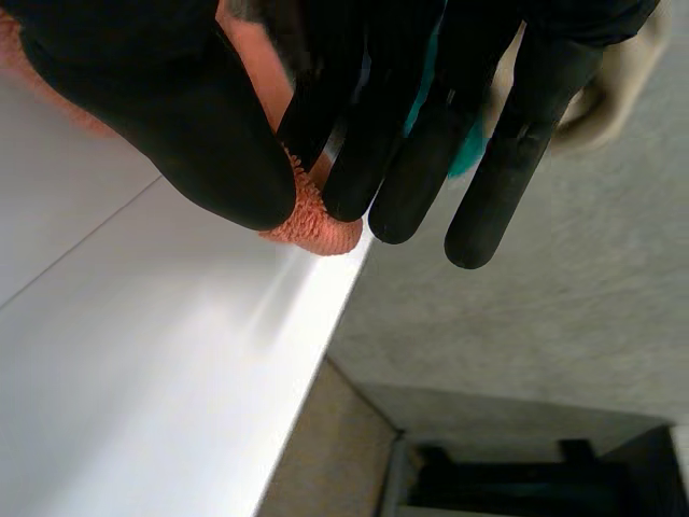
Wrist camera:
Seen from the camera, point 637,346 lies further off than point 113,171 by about seven hundred two millimetres.
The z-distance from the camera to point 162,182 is one hundred eighty-five millimetres.
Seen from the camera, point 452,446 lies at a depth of one thousand four hundred five millimetres.
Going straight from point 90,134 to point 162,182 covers thirty-two millimetres.
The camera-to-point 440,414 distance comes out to one thousand two hundred ninety-five millimetres.
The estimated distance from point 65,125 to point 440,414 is one thousand three hundred twenty-two millimetres.
